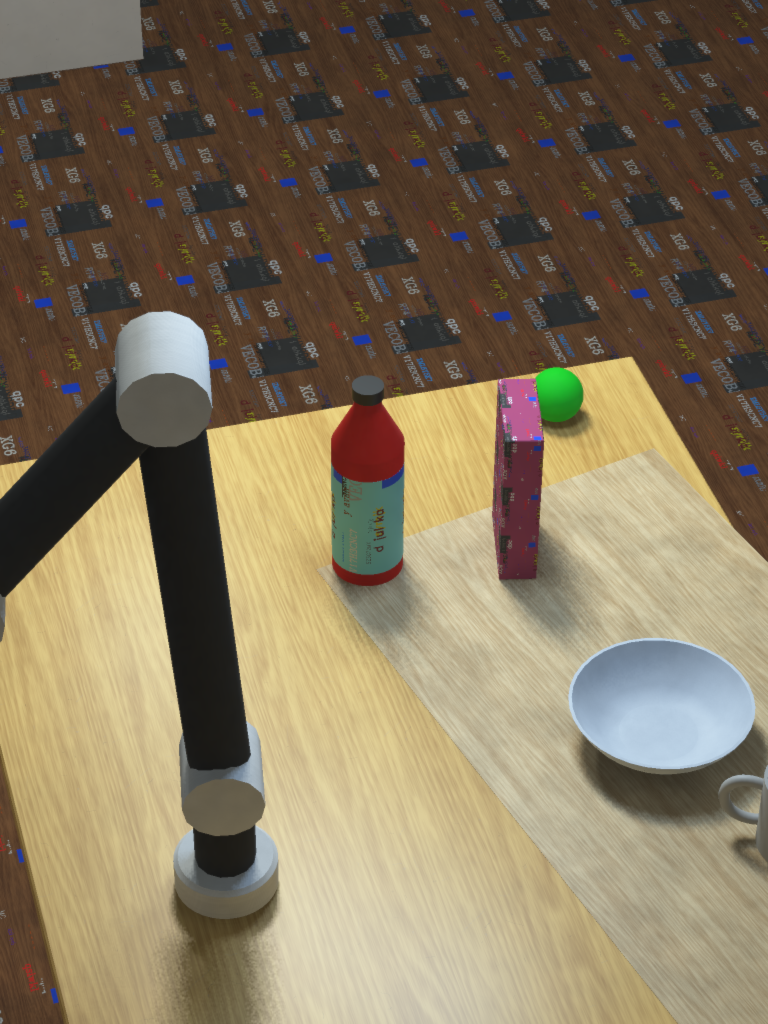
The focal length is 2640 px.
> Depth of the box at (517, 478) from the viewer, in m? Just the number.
2.48
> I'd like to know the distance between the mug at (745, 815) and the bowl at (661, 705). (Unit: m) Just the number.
0.17
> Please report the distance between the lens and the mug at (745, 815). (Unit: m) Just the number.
2.30
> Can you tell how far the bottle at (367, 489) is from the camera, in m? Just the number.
2.48
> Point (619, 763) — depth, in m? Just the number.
2.34
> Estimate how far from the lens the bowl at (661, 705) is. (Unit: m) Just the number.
2.43
